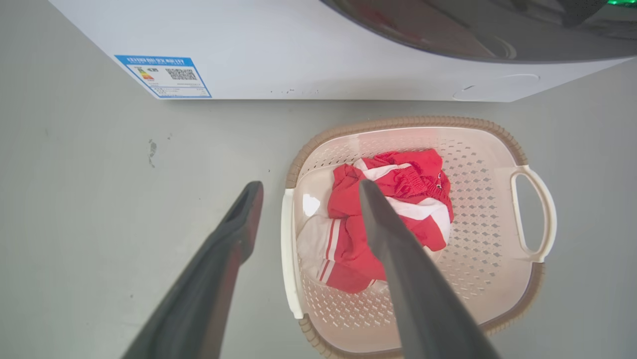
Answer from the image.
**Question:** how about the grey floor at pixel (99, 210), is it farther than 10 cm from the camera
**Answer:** yes

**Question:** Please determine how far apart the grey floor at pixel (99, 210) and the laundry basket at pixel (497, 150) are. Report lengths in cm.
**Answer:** 52.7 cm

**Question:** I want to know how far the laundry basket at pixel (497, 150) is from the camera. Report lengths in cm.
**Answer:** 32.6 cm

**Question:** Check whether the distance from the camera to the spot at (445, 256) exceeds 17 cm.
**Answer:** yes

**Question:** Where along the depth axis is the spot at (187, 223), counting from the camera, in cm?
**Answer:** 32.3 cm

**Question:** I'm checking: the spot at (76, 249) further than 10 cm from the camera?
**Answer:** yes

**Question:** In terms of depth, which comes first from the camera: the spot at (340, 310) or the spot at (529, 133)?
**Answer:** the spot at (340, 310)

